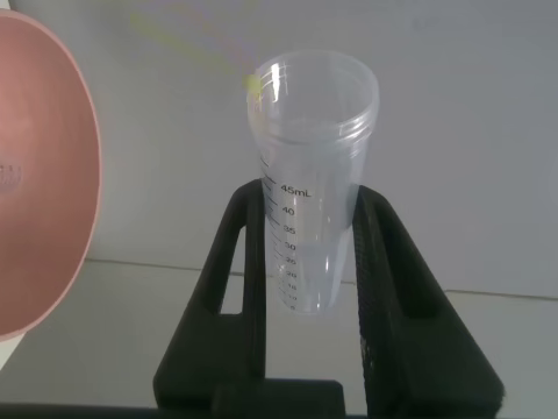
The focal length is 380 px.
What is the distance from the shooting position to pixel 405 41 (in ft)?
0.895

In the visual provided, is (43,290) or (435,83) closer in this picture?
(43,290)

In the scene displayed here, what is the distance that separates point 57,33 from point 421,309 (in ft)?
0.995

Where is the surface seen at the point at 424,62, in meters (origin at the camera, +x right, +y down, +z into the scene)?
(0.108, -0.109, 0.281)

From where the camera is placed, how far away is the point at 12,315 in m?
0.185

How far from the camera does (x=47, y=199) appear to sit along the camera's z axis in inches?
9.26

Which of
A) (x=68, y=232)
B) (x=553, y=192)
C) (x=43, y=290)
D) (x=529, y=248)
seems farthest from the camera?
(x=529, y=248)

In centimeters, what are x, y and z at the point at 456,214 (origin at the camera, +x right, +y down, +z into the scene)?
(16.8, 0.5, 35.9)

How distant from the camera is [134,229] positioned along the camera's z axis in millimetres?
372

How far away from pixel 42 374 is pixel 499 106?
0.476 meters

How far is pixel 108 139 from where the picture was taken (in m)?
0.316

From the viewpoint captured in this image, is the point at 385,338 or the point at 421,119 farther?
the point at 421,119

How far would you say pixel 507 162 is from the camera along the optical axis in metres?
0.325

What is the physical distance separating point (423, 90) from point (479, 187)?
11.1 cm

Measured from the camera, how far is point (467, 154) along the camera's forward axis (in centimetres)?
32.2

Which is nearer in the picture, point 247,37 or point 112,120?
point 247,37

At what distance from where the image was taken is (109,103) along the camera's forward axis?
0.977 ft

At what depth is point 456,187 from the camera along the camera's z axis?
1.120 ft

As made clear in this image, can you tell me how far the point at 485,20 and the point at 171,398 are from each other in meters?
0.304

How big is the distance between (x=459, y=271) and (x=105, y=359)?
14.94 inches

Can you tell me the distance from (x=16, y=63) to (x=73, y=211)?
90mm

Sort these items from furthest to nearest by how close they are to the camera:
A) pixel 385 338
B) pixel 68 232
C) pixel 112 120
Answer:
1. pixel 112 120
2. pixel 68 232
3. pixel 385 338

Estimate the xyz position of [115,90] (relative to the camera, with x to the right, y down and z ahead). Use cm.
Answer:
(-12.7, -9.3, 29.2)
